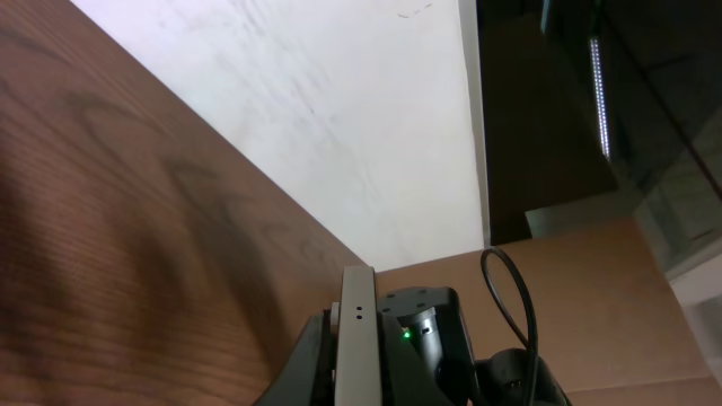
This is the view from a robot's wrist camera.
<question>What depth would a depth sensor at the camera report for the surface at <142, 301>?
A) 7.2 inches
B) 48.4 inches
C) 13.6 inches
D) 25.7 inches</question>
<answer>C</answer>
<question>how much deeper in the frame is the surface at <386, 103> than the surface at <181, 211>
A) 2.8 inches
B) 1.9 inches
C) 4.1 inches
D) 6.0 inches</question>
<answer>C</answer>
<question>Given the surface at <248, 196> and the surface at <52, 161>, return the one closer to the camera.
A) the surface at <248, 196>
B) the surface at <52, 161></question>
<answer>B</answer>
<question>Say how far the surface at <142, 301> is from the surface at <52, 161>.
A) 5.7 inches
B) 3.4 inches</question>
<answer>A</answer>
<question>How far from the camera would you say the surface at <90, 46> is?
A) 14.1 inches
B) 8.0 inches</question>
<answer>A</answer>
<question>Find the distance between the surface at <521, 41> and the camera.
A) 13.6 inches
B) 23.6 inches</question>
<answer>B</answer>
